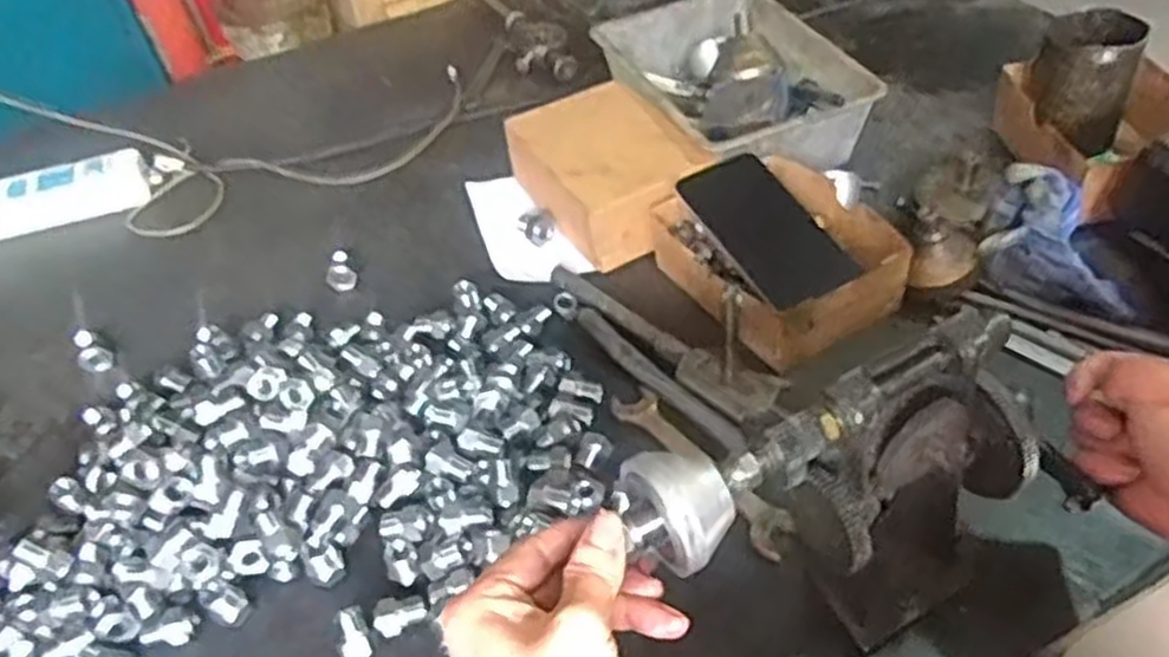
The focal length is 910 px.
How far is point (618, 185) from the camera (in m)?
0.745
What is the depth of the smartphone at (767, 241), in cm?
71.2
